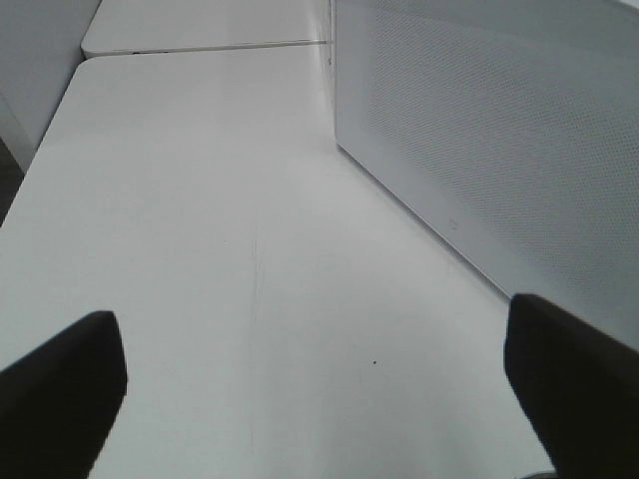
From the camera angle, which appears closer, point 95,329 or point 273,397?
point 95,329

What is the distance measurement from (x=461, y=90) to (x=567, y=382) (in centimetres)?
29.2

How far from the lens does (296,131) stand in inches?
22.94

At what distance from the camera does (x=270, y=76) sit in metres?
0.663

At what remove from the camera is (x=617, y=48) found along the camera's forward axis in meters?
0.249

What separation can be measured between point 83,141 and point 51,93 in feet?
0.326

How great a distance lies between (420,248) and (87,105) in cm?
46.4

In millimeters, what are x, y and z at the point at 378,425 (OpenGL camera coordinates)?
(44, -148, -352)

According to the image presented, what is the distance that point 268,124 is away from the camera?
1.949ft

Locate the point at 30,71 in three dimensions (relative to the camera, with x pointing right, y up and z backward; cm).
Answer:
(-33.5, 17.1, -58.1)

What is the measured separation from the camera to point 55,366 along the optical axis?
0.303 feet

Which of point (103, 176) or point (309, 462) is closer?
point (309, 462)

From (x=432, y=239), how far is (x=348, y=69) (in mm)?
179

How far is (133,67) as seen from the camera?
2.275 ft

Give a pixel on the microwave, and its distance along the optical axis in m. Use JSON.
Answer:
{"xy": [500, 130], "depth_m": 0.339}

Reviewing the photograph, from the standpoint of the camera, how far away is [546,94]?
0.296 metres

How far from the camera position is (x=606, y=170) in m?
0.283

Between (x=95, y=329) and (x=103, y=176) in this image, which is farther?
(x=103, y=176)
